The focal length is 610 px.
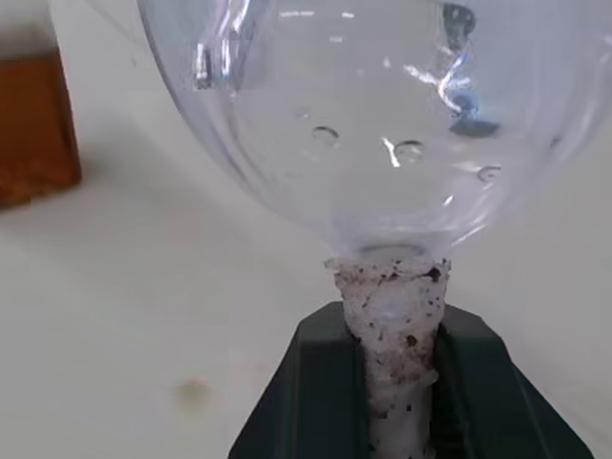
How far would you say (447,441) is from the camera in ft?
0.226

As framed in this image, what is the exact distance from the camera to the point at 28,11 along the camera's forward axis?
0.245 metres

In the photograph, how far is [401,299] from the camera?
0.074m

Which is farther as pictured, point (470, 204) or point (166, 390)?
point (166, 390)

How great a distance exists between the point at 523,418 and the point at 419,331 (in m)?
0.016

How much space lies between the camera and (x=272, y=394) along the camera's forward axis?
0.069 metres

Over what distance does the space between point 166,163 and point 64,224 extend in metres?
0.061

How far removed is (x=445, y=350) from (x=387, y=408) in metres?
0.010

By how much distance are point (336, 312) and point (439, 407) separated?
0.75 inches

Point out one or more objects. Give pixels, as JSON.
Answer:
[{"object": "bowl", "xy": [407, 64]}]

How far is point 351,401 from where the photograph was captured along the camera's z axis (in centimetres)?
6.5

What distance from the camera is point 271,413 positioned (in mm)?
66

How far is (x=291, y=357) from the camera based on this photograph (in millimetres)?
74

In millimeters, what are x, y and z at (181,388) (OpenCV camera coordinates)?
(-42, 53, 201)

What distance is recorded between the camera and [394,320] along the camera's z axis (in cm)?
7.5

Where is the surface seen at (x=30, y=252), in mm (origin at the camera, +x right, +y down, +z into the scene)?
(-115, 10, 254)
